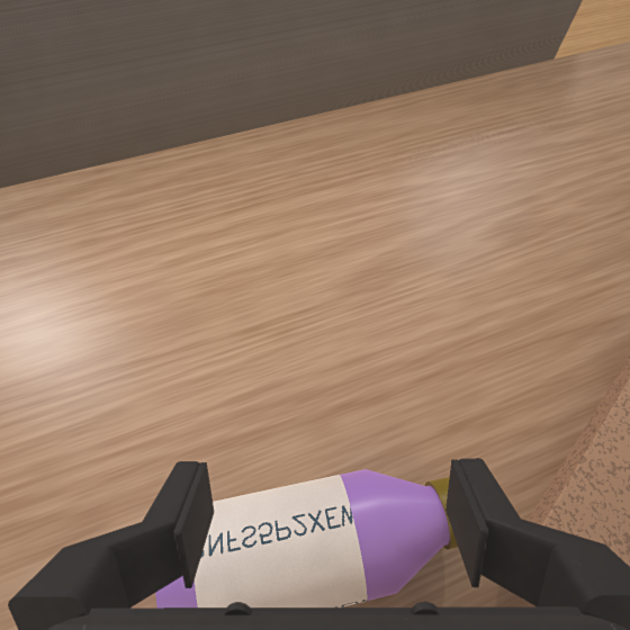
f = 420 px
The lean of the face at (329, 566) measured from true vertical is 68 deg.
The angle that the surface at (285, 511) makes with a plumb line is 59 deg.
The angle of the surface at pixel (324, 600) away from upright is 35 deg.
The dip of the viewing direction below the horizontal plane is 60 deg.
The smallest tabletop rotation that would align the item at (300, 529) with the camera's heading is 78 deg.
